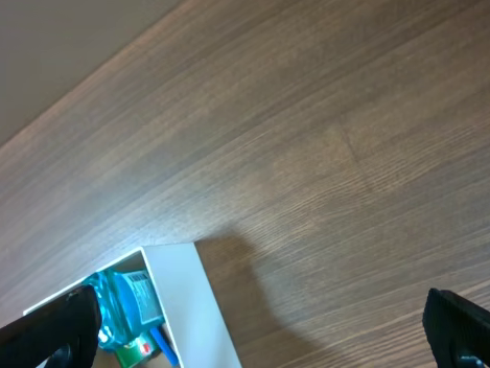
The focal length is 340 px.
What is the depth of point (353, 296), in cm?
36.9
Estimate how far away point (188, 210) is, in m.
0.450
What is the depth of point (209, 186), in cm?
44.5
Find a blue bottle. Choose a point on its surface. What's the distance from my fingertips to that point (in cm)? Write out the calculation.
Where the fingertips would meet: at (269, 303), depth ≈ 9.5 cm
Blue bottle: at (131, 309), depth ≈ 34.0 cm
Forward = object depth − fingertip depth = 34.0 − 9.5 = 24.5 cm
Right of the fingertips ≈ -14.1 cm
Down from the fingertips ≈ 9.8 cm
Total distance = √(forward² + right² + down²) = √(24.5² + (-14.1)² + 9.8²) = 29.9 cm
